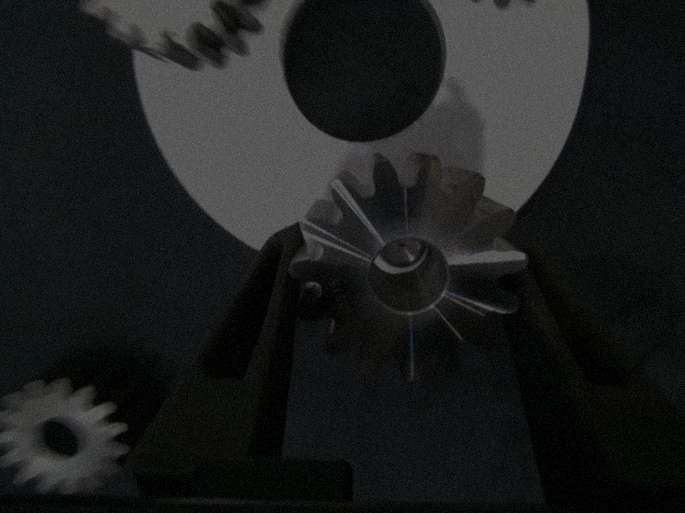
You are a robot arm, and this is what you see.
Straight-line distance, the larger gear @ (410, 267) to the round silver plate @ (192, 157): 0.084 m.
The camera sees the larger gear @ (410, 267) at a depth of 0.104 m.
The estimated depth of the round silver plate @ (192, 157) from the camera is 0.149 m.
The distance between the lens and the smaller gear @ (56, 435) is 0.154 m.
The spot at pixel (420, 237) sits 0.095 m from the camera.
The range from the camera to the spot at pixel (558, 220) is 0.155 m.
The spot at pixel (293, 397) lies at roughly 0.172 m from the camera.
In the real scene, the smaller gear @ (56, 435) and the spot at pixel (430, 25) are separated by 0.179 m, point to point.
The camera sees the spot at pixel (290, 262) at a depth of 0.101 m.
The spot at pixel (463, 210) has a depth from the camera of 0.094 m.
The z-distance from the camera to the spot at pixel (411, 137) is 0.148 m.
